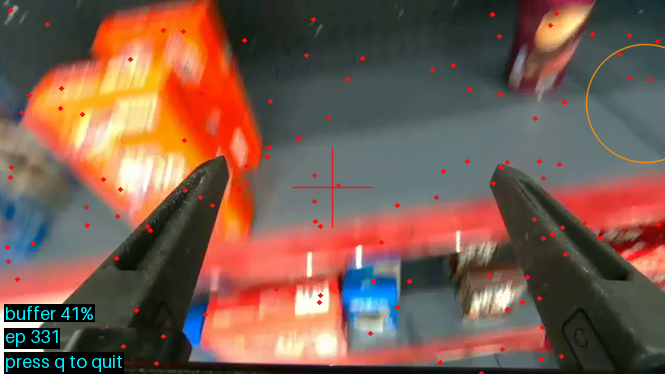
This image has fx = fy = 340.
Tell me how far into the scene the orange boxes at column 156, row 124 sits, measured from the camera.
269 mm.
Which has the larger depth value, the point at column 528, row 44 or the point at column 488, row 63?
The point at column 488, row 63.
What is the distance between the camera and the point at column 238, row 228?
339 mm.
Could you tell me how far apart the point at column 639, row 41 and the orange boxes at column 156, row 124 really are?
595 mm.
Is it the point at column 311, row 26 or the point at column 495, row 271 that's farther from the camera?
The point at column 495, row 271.
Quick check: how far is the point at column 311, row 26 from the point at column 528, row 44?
270 mm.
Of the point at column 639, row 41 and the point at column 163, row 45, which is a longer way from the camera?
The point at column 639, row 41.
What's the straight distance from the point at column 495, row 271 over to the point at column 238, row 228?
436 mm.
